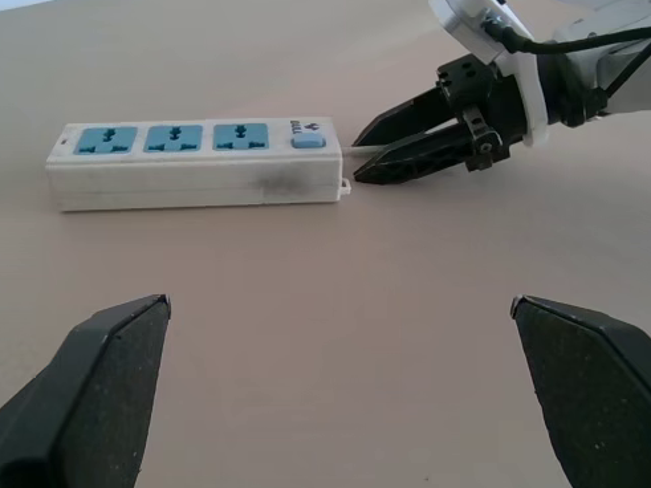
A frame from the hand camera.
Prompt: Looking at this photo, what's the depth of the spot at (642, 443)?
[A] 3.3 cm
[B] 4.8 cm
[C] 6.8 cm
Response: [C]

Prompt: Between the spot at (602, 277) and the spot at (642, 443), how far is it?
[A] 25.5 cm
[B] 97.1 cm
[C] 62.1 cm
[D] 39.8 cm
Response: [A]

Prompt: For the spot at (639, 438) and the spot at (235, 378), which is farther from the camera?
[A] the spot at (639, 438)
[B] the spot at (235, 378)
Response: [B]

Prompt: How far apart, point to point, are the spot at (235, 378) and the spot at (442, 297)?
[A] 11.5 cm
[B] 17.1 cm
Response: [A]

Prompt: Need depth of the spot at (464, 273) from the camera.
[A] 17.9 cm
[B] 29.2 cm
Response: [B]

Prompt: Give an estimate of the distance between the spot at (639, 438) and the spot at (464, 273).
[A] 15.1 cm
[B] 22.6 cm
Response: [B]

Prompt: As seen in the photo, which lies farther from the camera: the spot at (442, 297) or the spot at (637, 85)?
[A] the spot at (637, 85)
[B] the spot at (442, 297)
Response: [A]

